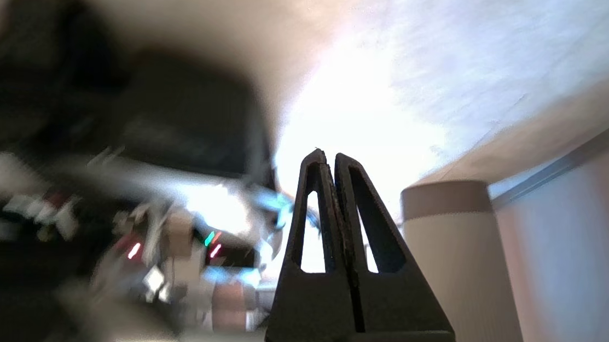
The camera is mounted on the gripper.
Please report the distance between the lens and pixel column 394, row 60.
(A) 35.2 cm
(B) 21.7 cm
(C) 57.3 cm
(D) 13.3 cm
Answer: (C)
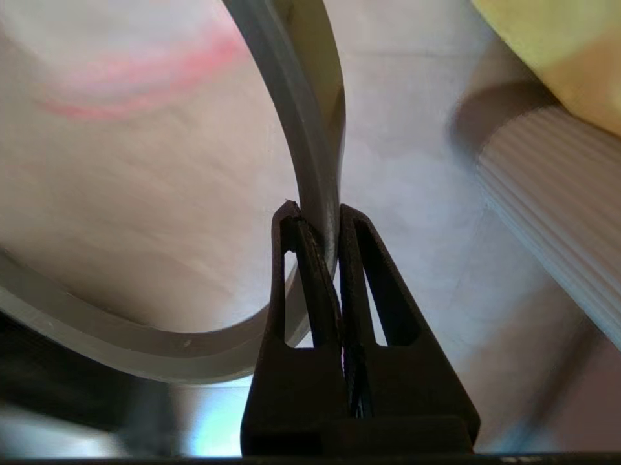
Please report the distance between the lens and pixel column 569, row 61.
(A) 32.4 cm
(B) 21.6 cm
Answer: (A)
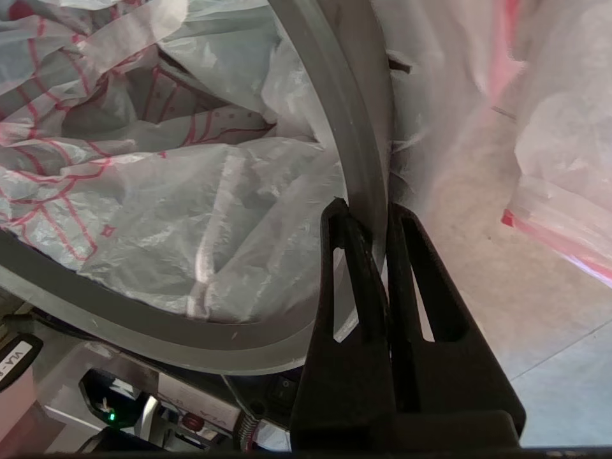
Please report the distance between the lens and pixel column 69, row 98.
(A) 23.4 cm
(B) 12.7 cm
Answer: (A)
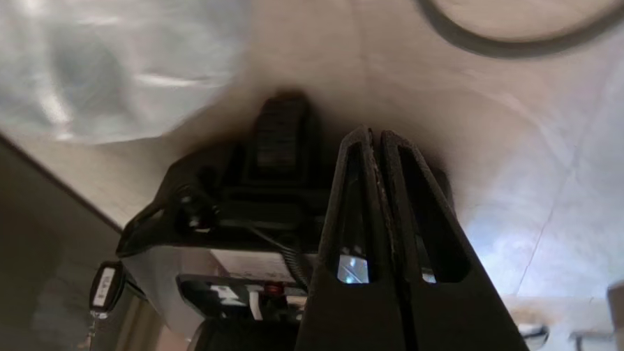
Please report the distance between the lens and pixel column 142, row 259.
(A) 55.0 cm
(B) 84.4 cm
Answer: (A)
